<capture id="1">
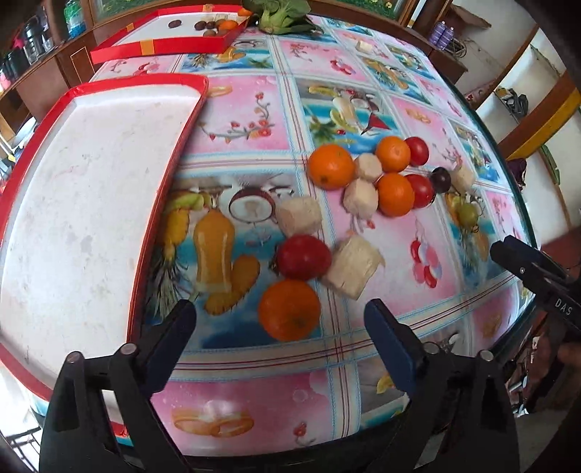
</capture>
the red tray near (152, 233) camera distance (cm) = 12
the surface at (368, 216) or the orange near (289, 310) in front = orange near (289, 310)
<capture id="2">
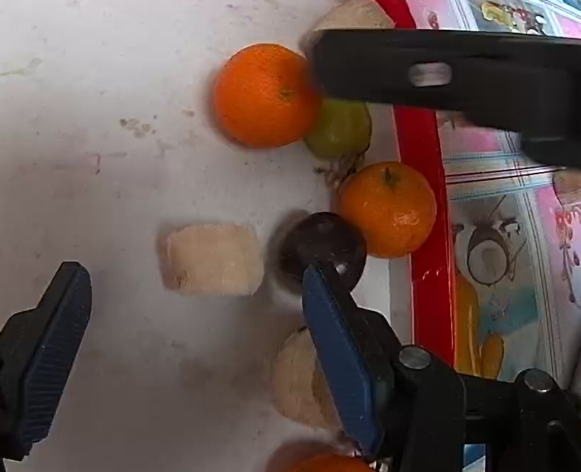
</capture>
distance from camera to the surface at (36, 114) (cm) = 12
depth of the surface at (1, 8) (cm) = 12
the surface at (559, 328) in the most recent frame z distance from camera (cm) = 23
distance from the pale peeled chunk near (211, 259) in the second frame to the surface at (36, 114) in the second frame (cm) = 7
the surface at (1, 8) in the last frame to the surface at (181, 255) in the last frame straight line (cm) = 11
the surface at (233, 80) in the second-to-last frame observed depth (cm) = 21
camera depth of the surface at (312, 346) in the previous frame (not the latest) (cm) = 13
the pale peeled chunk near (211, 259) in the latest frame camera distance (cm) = 12
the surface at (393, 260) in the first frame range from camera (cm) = 16
